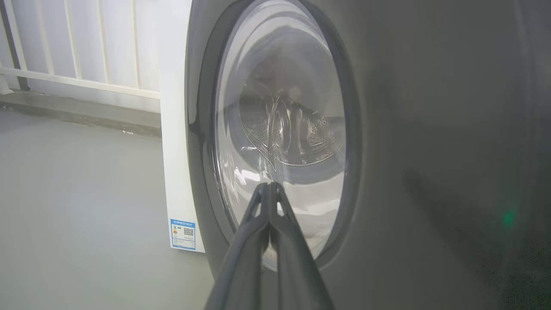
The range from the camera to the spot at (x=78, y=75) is 1060 mm.
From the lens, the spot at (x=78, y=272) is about 505 mm away.
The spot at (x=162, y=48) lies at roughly 366 mm from the camera.
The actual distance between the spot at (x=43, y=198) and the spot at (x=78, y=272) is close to 372 mm.
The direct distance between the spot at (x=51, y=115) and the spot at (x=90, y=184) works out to 689 mm.
